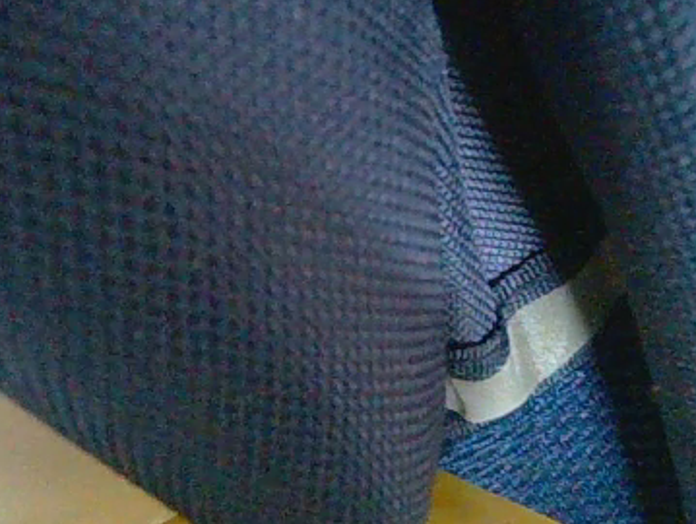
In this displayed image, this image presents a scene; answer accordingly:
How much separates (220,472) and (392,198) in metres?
0.026

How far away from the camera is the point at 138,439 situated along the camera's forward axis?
0.058m

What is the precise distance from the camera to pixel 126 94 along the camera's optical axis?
47mm

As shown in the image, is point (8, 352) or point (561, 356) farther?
point (561, 356)

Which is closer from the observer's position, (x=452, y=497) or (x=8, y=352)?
(x=8, y=352)

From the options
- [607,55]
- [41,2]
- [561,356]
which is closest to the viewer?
[41,2]

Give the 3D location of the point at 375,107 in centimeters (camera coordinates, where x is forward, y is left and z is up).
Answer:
(6.0, -0.2, 1.2)

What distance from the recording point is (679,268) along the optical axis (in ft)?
0.254

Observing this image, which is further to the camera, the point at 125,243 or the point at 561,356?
the point at 561,356

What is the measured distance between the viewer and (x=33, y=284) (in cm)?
4.9

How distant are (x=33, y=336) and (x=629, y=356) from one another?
0.240 feet

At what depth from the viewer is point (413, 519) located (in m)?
0.071

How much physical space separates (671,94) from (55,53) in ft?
0.165

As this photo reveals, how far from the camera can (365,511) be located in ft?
0.219

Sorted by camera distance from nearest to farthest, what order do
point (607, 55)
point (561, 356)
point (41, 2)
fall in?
point (41, 2)
point (607, 55)
point (561, 356)

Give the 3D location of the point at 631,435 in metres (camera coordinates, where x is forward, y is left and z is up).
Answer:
(0.102, -0.037, -0.023)

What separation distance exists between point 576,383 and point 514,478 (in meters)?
0.016

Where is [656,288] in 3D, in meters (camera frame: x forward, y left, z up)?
(0.080, -0.032, -0.003)

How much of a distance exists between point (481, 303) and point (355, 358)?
0.031 m

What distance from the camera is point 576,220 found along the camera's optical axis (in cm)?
8.9

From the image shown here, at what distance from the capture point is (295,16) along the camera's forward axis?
0.053 metres

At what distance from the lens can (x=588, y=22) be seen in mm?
65
